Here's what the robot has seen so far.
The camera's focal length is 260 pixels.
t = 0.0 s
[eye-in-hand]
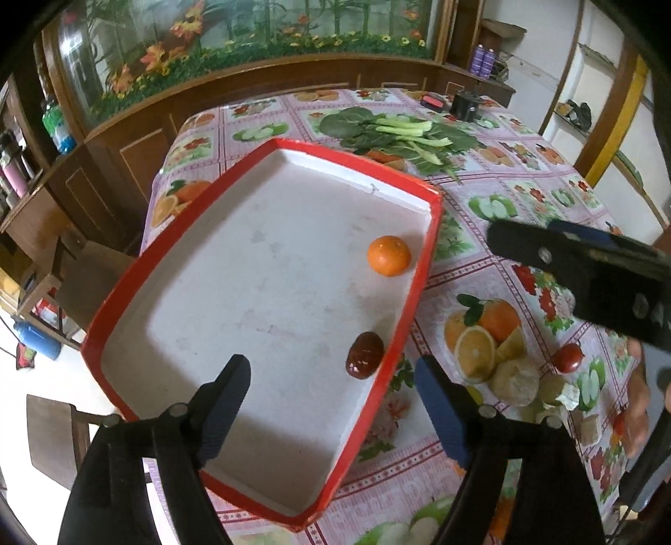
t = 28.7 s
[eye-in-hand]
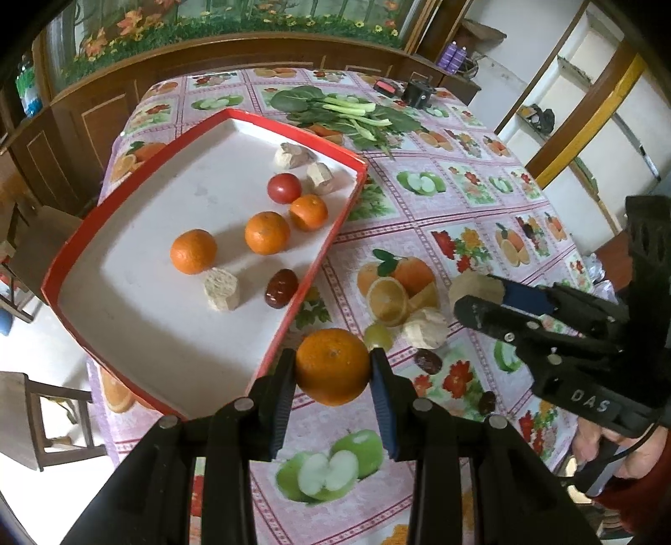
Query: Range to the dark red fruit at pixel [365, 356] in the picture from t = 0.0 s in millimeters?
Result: ~153 mm
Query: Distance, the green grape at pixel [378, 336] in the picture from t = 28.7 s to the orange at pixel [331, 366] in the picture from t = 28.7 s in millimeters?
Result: ~97 mm
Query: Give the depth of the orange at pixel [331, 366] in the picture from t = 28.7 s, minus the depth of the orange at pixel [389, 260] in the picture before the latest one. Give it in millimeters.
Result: -82 mm
